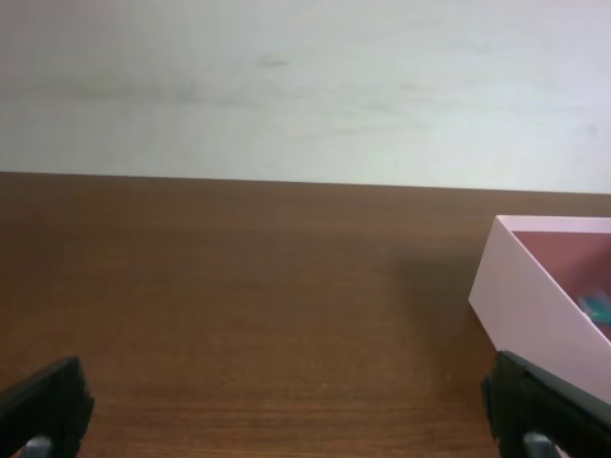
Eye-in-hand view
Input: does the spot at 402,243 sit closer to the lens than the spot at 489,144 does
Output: yes
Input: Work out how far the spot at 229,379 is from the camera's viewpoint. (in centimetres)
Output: 29.9
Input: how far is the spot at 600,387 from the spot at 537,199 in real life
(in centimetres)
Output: 43.6
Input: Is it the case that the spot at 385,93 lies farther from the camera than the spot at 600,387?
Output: yes
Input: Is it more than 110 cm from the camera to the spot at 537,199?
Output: no
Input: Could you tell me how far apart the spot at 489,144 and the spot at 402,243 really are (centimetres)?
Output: 24.1
